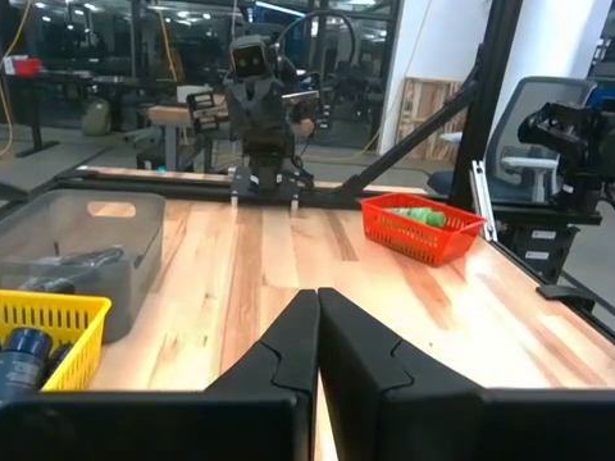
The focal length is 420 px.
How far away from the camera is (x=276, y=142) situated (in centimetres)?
68.2

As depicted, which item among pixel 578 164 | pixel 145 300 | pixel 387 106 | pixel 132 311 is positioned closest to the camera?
pixel 132 311

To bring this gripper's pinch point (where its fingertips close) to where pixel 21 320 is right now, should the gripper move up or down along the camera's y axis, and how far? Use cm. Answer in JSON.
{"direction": "down", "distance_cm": 5.2}

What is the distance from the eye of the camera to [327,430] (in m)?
0.305

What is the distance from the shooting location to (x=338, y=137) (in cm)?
440.8

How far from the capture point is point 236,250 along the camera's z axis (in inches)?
22.36

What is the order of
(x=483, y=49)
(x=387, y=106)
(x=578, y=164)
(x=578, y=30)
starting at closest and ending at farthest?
(x=483, y=49) → (x=578, y=164) → (x=578, y=30) → (x=387, y=106)

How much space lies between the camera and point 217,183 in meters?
0.790

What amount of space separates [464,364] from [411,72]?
4351 millimetres

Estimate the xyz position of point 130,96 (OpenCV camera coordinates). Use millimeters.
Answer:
(-1763, -1329, 4013)

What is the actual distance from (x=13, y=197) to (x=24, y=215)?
0.217m

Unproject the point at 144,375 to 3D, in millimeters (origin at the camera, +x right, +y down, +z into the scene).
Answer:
(-133, 119, 329)

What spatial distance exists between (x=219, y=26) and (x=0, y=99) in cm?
225.0

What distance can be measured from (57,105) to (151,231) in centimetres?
448.2

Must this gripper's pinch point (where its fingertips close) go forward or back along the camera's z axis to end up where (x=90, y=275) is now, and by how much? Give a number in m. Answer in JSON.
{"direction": "forward", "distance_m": 0.216}

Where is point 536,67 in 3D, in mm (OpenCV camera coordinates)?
(1748, -1252, 3278)

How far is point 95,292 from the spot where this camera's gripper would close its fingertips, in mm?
287

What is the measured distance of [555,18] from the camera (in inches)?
123.55

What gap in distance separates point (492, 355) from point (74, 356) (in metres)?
0.363

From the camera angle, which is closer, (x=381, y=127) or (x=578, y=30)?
(x=578, y=30)

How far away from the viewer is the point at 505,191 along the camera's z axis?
2.027m

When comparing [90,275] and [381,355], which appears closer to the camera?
[381,355]

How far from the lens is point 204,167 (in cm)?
272.7

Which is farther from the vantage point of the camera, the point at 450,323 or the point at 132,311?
the point at 450,323

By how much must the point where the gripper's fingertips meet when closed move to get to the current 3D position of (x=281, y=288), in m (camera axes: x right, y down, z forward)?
(-0.034, 0.048, 0.373)

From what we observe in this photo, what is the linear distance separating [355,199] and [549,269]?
16.01 inches

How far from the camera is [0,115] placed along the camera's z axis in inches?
152.52
